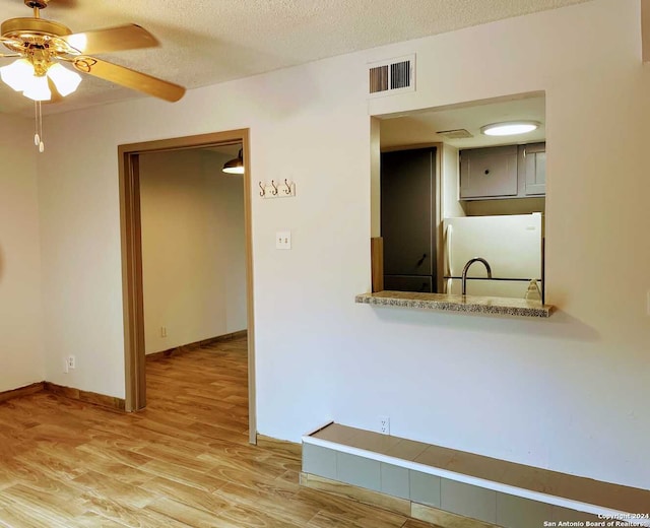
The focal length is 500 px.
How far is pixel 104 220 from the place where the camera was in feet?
13.2

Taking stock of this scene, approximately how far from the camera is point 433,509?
7.86ft

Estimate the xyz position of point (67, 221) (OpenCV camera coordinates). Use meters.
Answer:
(-2.18, -0.36, 4.25)

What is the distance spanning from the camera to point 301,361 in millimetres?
3141

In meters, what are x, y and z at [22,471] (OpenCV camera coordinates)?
(-1.79, 1.23, 2.97)

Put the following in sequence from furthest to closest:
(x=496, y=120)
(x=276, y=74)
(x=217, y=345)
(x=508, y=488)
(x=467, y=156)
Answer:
(x=217, y=345), (x=467, y=156), (x=496, y=120), (x=276, y=74), (x=508, y=488)

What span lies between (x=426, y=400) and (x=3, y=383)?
3626 millimetres

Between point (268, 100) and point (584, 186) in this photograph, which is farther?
point (268, 100)

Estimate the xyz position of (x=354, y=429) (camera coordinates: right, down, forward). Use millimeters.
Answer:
(176, 969, 2939)

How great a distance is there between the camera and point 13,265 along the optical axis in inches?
169

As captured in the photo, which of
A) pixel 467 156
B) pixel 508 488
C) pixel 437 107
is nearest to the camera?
pixel 508 488

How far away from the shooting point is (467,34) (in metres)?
2.51

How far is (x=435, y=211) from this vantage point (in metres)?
4.66

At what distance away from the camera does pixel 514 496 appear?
221 cm

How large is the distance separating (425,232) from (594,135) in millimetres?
2504

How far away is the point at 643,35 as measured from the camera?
196 centimetres

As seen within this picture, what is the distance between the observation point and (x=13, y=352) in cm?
431

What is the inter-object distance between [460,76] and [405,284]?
2.61 meters

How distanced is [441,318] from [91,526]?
78.6 inches

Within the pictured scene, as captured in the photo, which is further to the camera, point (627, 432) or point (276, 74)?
point (276, 74)

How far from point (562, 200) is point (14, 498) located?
317 centimetres

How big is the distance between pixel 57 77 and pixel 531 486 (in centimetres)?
269
